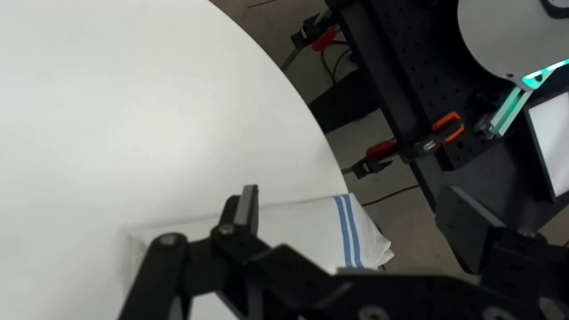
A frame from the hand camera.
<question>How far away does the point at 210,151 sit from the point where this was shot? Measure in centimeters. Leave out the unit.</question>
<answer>39.3</answer>
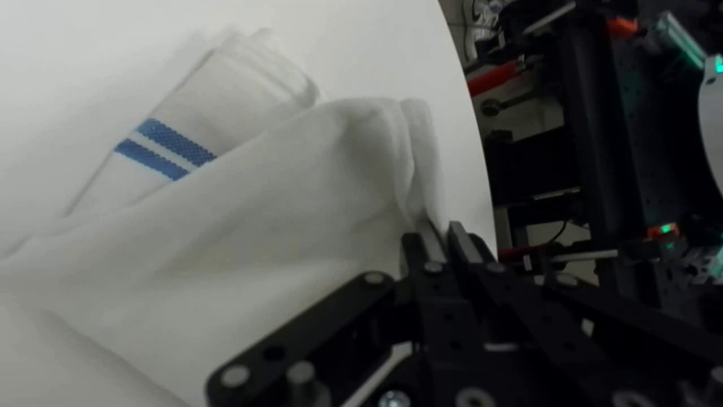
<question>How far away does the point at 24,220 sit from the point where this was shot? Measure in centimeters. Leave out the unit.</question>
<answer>18.6</answer>
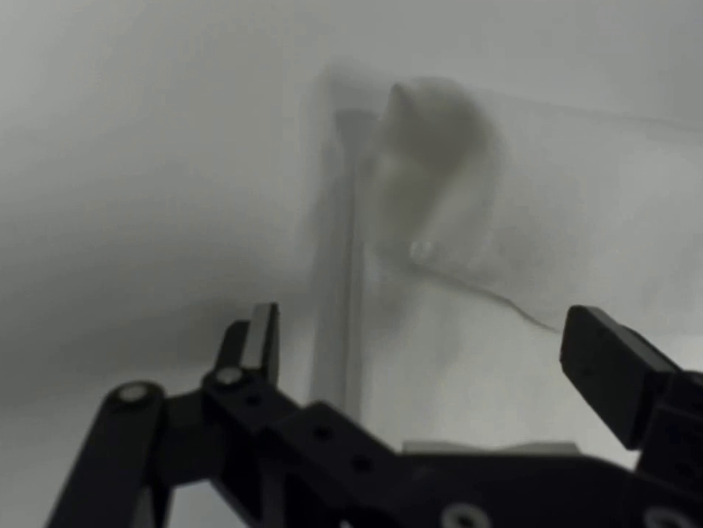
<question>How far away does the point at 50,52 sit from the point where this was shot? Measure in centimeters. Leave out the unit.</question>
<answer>13.7</answer>
